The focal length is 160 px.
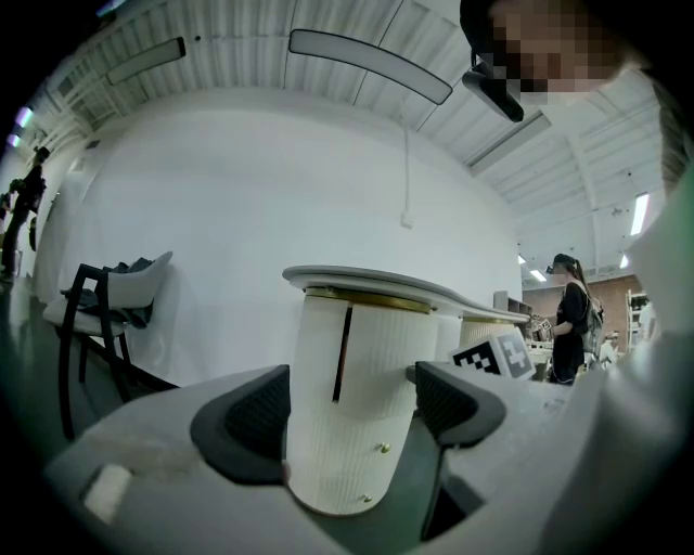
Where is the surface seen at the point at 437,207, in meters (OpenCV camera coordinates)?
(0.689, -0.593, 1.159)

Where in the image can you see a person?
(572, 320)

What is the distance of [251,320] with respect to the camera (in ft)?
2.249

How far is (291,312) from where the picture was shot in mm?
748

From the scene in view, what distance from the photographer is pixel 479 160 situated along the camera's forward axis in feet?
4.399

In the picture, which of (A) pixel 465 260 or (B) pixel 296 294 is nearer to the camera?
(B) pixel 296 294

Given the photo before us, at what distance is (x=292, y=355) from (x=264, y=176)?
99.4cm

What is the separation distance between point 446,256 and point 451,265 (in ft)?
0.264

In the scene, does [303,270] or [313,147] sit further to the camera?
[313,147]

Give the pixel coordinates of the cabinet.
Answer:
(352, 357)

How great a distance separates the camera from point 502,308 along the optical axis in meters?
1.151

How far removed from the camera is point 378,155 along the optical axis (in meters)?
1.060

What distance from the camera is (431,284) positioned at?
0.851ft

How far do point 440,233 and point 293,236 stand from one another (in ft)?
3.398

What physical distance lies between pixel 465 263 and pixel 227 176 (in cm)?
177.9

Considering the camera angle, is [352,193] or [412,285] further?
[352,193]

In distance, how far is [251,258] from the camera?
0.722 metres

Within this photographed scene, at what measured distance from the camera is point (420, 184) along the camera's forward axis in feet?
3.737

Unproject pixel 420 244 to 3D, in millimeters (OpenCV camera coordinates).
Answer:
(462, -249, 1040)
